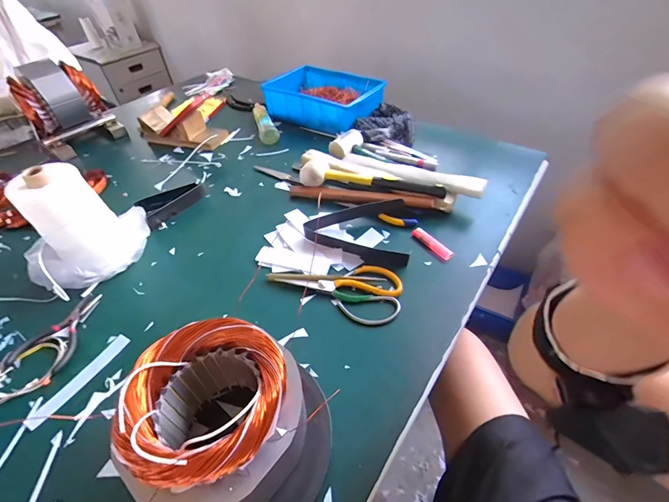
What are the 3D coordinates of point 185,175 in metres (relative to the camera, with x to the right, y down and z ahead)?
(-0.343, -0.174, 0.741)

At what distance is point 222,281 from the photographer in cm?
52.0

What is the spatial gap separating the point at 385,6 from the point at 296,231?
4.372ft

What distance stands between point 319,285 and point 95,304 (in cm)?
33.9

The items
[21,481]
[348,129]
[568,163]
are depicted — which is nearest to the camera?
[21,481]

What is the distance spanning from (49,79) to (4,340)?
0.642 m

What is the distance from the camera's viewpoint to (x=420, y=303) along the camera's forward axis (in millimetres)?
486

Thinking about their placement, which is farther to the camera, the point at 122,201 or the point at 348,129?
the point at 348,129

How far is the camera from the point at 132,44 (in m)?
2.142

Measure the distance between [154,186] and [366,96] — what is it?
562 mm

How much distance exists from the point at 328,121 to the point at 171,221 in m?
0.446

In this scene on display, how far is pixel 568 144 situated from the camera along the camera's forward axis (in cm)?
95.5

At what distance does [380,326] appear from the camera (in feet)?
1.488

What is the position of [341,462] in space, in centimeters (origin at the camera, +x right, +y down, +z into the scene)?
(0.8, 22.1, 33.8)

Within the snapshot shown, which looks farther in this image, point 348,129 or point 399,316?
point 348,129

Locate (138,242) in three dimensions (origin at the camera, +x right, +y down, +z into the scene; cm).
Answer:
(-33.0, -1.4, 54.4)

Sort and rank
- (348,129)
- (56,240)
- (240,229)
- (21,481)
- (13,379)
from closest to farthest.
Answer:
(21,481) < (13,379) < (56,240) < (240,229) < (348,129)

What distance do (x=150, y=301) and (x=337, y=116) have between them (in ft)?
1.906

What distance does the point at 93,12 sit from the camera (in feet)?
6.527

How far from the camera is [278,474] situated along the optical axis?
0.300 metres

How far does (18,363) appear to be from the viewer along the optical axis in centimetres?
42.8

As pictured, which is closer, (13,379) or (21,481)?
(21,481)

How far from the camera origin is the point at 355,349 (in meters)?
0.430
